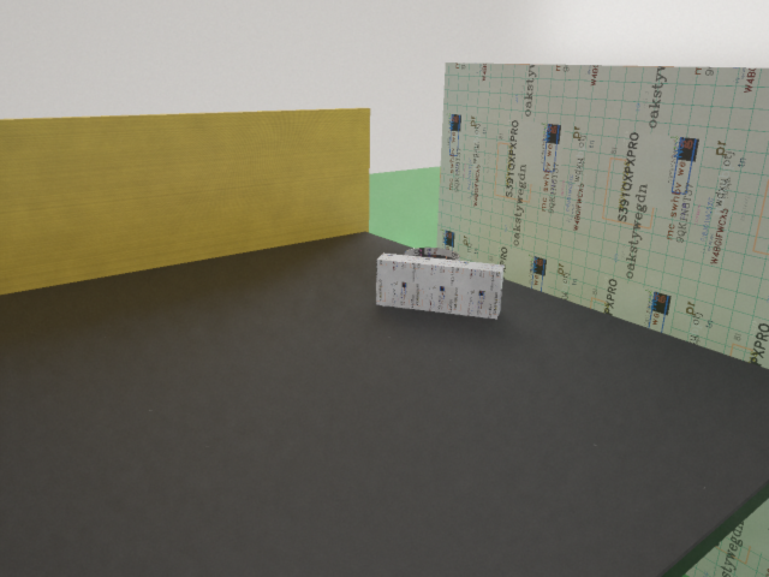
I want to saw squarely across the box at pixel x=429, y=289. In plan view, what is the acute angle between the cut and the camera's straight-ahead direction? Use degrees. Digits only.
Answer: 16
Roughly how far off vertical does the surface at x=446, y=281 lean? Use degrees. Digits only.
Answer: 0
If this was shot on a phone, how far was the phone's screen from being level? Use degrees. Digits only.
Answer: 71
